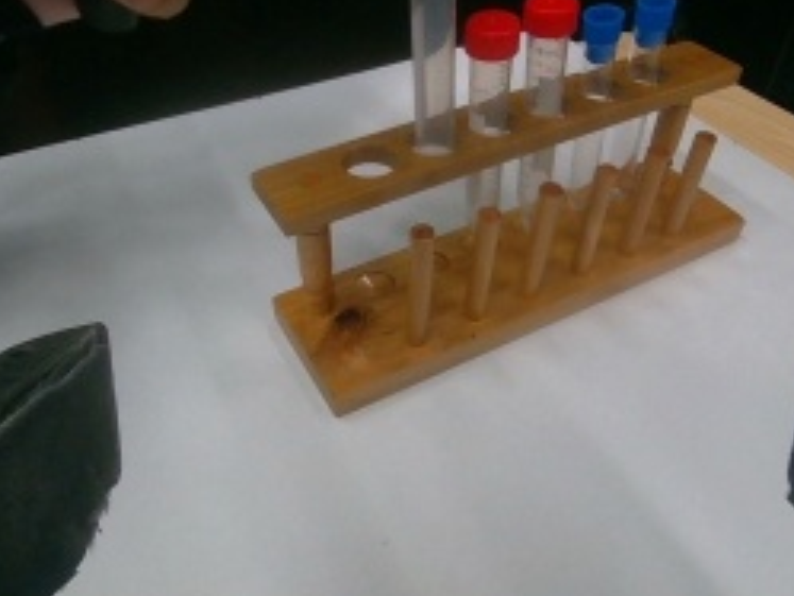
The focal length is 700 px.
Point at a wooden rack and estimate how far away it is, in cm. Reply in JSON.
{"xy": [384, 320], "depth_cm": 31.2}
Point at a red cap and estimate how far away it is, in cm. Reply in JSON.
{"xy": [492, 30], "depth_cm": 25.8}
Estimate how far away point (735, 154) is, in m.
0.43
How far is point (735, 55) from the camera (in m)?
1.45
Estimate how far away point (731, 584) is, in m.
0.24
